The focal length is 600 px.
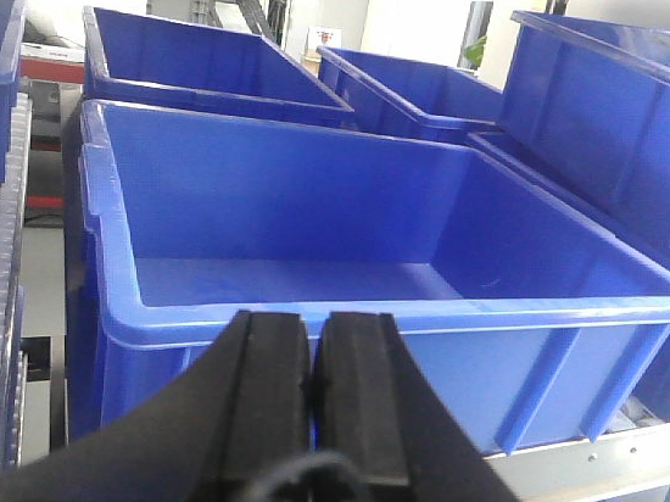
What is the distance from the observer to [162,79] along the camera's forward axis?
3.786 ft

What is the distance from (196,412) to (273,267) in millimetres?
628

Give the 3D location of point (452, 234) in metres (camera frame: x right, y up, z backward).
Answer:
(0.144, 0.021, -0.749)

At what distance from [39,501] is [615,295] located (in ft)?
1.94

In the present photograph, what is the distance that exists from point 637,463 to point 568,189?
328 mm

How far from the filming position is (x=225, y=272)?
0.66m

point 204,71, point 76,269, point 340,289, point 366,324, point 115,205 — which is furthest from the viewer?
point 204,71

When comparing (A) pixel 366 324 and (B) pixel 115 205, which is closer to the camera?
(A) pixel 366 324

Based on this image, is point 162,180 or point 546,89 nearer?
point 162,180

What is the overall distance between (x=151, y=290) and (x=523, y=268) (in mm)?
388

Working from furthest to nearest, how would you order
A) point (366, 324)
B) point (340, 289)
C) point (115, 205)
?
point (340, 289), point (115, 205), point (366, 324)

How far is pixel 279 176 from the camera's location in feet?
2.19

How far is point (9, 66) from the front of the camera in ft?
1.86

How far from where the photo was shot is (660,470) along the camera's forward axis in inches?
26.93

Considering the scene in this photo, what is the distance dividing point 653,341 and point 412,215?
0.32 meters

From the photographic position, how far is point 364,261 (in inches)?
30.77

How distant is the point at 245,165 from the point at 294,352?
1.830ft

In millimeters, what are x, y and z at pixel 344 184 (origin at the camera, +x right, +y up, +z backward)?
(11, 79, -715)

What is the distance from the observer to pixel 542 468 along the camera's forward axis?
1.919 feet

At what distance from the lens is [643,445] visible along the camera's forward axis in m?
0.66

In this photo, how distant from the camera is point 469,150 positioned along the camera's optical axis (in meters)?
0.76

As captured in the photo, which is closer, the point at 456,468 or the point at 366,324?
the point at 456,468

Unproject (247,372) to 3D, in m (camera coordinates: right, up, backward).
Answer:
(-0.013, -0.019, -0.092)
